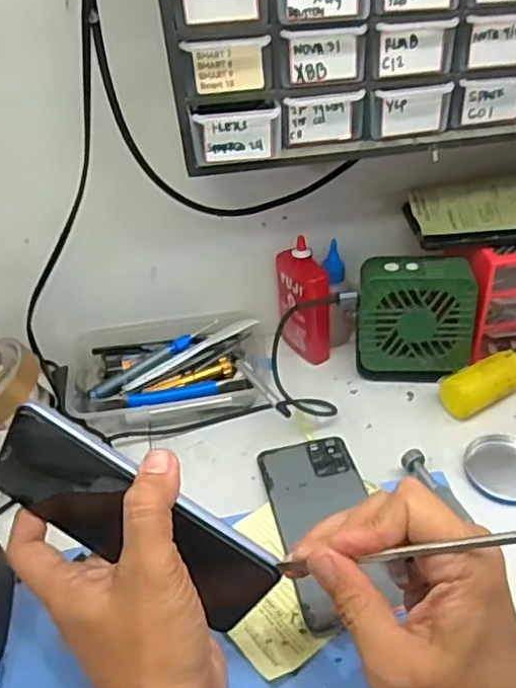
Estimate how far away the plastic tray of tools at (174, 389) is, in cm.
55.9
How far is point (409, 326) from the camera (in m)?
0.532
